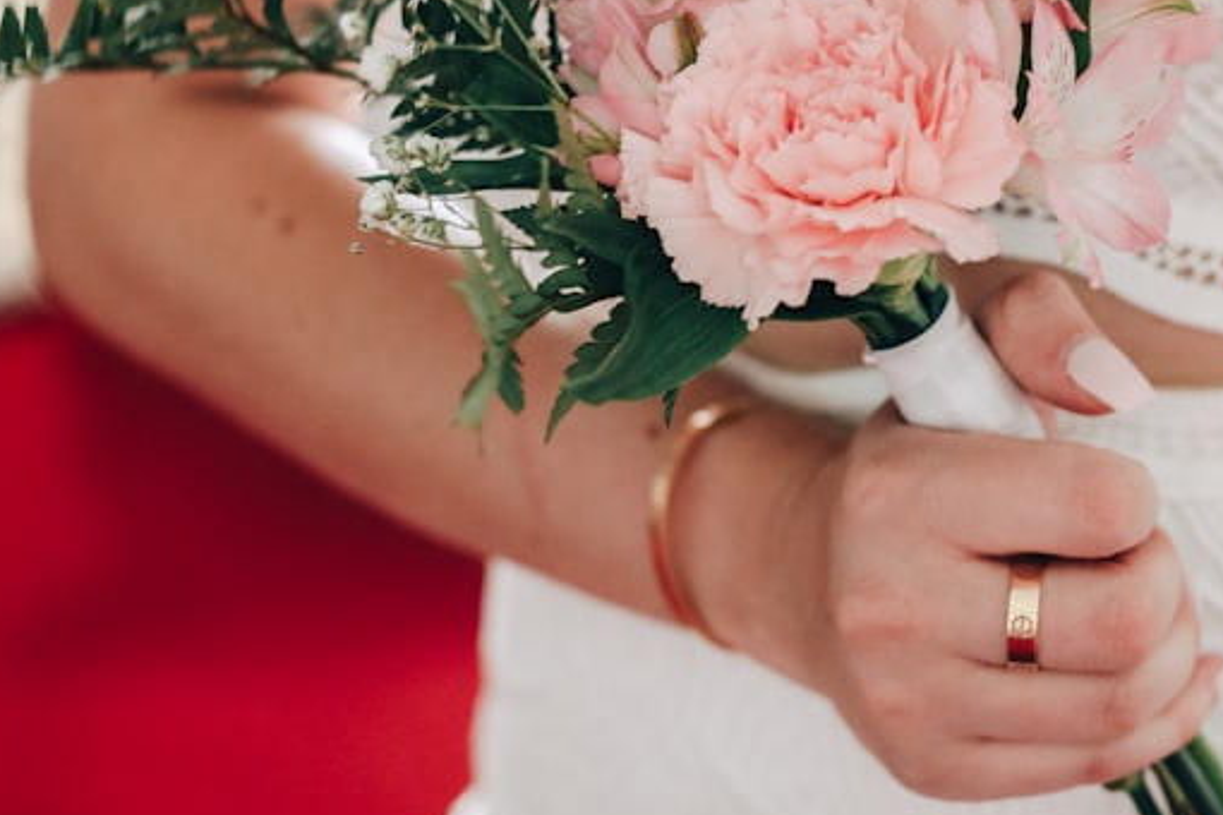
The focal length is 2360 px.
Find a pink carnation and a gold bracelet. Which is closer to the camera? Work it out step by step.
Pink carnation: at (826, 137), depth ≈ 40.9 cm
Gold bracelet: at (660, 509), depth ≈ 57.0 cm
Comparison: 40.9 < 57.0
Closer: pink carnation
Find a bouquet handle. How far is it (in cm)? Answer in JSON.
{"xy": [1166, 787], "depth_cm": 55.8}
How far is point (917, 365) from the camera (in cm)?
50.2
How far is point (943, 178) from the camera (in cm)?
42.2
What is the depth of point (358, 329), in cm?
61.4
